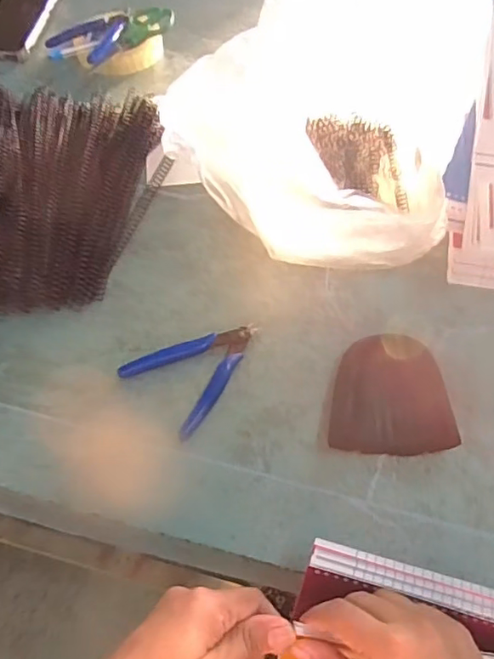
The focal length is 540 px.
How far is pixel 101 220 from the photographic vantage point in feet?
1.845

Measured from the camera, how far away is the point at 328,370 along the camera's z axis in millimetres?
466

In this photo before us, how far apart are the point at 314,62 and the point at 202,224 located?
0.215 meters

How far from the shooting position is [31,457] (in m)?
0.437

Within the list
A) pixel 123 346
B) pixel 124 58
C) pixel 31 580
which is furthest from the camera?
pixel 31 580

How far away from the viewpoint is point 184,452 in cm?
42.7

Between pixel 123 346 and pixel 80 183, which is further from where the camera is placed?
pixel 80 183

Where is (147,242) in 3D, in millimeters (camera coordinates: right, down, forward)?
(-98, -84, 564)

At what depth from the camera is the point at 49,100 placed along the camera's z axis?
0.649m

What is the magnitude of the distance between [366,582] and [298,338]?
0.228 meters

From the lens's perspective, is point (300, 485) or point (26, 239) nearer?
point (300, 485)

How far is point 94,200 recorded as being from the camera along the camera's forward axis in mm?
570

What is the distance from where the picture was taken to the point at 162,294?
528 mm

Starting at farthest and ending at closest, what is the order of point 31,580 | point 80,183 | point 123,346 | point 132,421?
point 31,580 → point 80,183 → point 123,346 → point 132,421

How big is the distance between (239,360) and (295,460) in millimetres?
102

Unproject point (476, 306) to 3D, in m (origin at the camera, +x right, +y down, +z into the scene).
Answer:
(0.215, -0.020, 0.499)

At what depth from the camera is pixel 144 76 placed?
29.12 inches

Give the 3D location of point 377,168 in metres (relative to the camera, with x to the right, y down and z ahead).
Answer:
(0.142, -0.170, 0.602)

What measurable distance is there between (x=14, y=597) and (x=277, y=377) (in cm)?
103.5

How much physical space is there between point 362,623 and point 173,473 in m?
0.198

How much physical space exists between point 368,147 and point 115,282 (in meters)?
0.315

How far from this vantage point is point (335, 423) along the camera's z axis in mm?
412

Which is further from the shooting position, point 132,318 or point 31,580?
point 31,580
